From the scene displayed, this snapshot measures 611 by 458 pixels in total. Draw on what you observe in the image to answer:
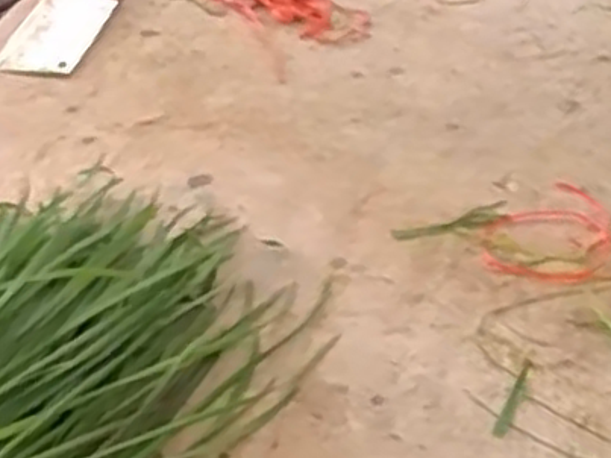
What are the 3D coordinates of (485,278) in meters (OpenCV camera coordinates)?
(0.141, 0.039, 0.760)

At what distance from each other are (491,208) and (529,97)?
0.661 feet

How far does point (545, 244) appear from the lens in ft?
2.60

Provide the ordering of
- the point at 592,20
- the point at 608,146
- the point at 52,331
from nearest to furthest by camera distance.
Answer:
the point at 52,331 < the point at 608,146 < the point at 592,20

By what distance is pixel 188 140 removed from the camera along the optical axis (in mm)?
919

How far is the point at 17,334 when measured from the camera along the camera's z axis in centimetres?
62.0

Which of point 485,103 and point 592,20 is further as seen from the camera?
point 592,20

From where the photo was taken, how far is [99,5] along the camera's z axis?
1.12 meters

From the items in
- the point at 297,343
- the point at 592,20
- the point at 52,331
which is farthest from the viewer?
the point at 592,20

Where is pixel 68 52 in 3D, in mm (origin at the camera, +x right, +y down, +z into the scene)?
(-250, -187, 1035)

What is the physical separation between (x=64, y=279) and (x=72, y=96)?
0.35 meters

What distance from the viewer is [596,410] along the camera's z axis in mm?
650

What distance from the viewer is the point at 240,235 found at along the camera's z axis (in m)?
0.80

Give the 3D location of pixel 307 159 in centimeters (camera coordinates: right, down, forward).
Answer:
(0.1, -6.4, 90.0)

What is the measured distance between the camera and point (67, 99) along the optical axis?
3.175 ft

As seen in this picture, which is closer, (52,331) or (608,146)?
(52,331)

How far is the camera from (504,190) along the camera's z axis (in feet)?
2.81

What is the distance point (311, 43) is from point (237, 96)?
0.453ft

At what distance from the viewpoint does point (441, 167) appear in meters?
0.89

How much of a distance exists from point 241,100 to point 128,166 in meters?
0.16

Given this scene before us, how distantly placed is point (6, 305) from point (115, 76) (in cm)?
42.9

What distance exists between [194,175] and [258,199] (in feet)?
0.22

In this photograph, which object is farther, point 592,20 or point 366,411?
point 592,20
